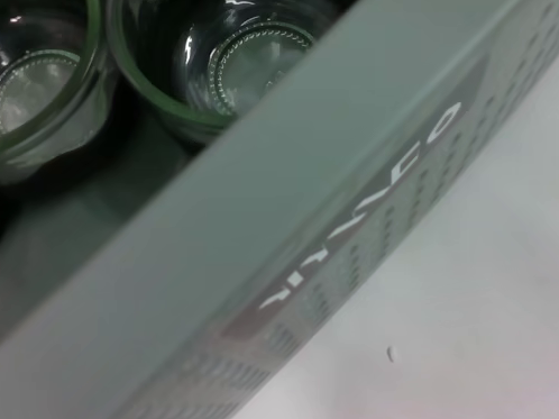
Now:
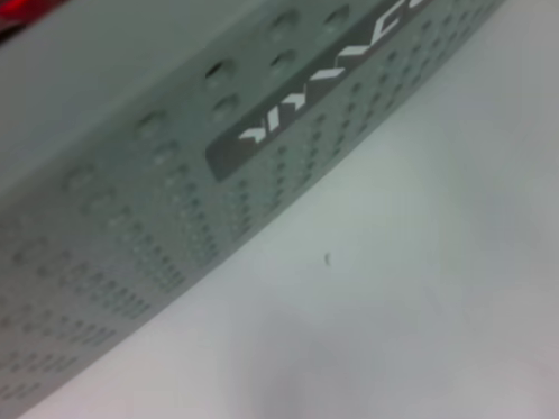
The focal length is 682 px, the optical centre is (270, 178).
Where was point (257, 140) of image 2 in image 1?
[282, 299]
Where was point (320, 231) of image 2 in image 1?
[379, 327]
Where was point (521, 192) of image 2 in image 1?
out of view
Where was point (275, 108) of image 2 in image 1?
[294, 272]
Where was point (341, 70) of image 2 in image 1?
[363, 214]
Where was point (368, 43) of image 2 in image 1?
[389, 184]
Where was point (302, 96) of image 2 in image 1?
[323, 251]
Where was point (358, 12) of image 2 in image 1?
[366, 177]
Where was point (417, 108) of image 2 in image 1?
[469, 185]
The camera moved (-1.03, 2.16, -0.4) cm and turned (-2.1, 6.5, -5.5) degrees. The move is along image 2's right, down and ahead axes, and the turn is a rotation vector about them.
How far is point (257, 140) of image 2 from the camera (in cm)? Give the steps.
In image 1: (282, 299)
Lens distortion: small
Without the rotation = (282, 299) rotated by (2.1, -6.5, 5.5) degrees = (194, 271)
Parallax in y = 271 - 140 = 131 px
Pixels from centre = 271 - 178 = 93 px
Depth = (focal length × move down - pixels from centre × move ahead) / parallax = (682 × 2.16 - 93 × (-0.4)) / 131 = (1473.12 - (-37.2)) / 131 = 1510.32 / 131 = 11.5 cm
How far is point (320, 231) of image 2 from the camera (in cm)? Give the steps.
In image 1: (379, 327)
Lens distortion: small
Without the rotation = (379, 327) rotated by (2.1, -6.5, 5.5) degrees = (287, 306)
Parallax in y = 306 - 231 = 75 px
Pixels from centre = 306 - 178 = 128 px
Depth = (focal length × move down - pixels from centre × move ahead) / parallax = (682 × 2.16 - 128 × (-0.4)) / 75 = (1473.12 - (-51.2)) / 75 = 1524.32 / 75 = 20.3 cm
